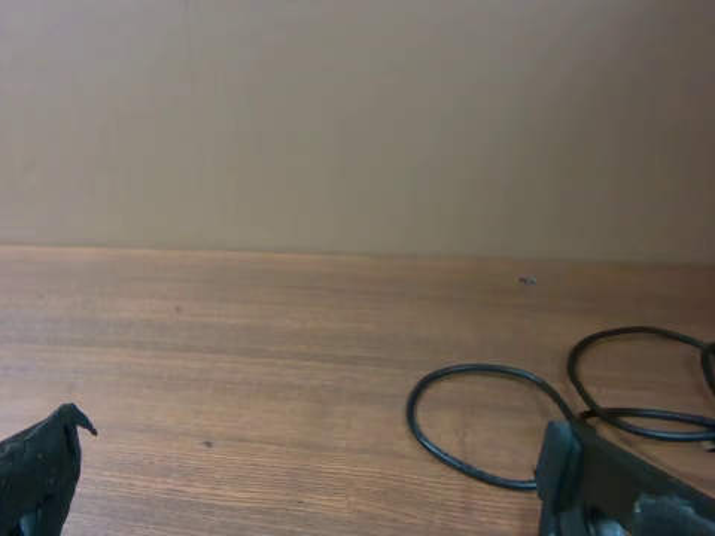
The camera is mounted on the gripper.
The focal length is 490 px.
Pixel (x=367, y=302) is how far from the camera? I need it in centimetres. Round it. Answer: roughly 53 cm
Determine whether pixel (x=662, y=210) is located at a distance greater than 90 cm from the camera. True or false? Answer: false
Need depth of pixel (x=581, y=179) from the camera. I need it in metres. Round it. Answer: roughly 0.60 m
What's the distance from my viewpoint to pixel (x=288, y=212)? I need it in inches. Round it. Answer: roughly 25 in
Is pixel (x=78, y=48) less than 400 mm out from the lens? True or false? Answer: false
